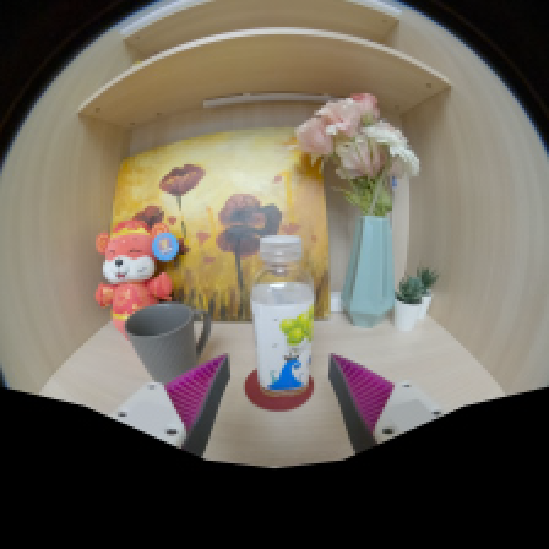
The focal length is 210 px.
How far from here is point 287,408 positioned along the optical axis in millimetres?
212

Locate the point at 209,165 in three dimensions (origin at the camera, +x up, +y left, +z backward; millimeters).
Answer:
(223, 135, -386)

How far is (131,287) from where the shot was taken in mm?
318

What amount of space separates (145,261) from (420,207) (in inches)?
23.25

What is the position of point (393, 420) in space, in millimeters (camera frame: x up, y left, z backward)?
(-62, -50, -63)

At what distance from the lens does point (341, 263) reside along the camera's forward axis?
493 millimetres

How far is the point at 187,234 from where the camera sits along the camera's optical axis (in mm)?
396

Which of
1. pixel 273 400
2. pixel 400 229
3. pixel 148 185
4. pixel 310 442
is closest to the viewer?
pixel 310 442

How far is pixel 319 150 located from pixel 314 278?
23.0 cm

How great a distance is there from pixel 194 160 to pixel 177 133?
5.22 inches

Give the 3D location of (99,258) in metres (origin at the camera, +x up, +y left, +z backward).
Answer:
(0.035, 0.410, -0.369)

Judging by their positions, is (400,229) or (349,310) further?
(400,229)

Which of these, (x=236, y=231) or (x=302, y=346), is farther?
(x=236, y=231)

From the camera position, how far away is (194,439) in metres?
0.07

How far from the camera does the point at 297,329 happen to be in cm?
19.4

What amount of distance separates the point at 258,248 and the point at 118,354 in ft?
1.09

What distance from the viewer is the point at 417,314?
33.2 centimetres

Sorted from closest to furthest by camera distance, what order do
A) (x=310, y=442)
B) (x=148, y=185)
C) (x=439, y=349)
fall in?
(x=310, y=442), (x=439, y=349), (x=148, y=185)

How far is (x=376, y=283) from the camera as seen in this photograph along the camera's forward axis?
33.8cm

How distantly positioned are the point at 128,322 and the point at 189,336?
8.2cm

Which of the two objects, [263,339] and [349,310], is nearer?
[263,339]

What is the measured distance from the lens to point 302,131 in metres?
0.27

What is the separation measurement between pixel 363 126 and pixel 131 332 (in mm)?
439
